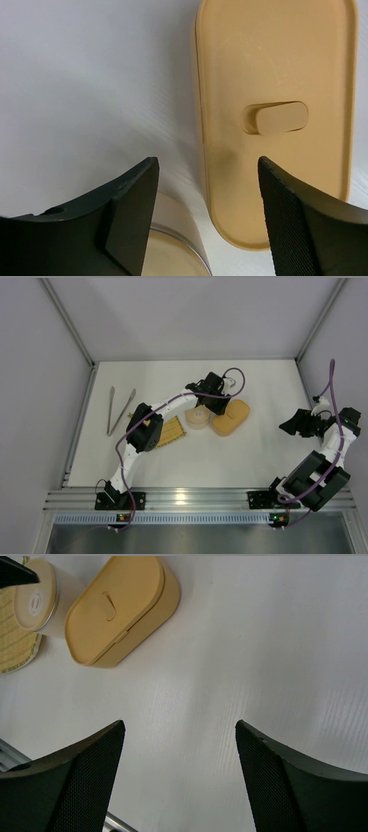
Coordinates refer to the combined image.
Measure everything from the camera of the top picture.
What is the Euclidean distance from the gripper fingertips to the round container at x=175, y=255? 0.056 m in a straight line.
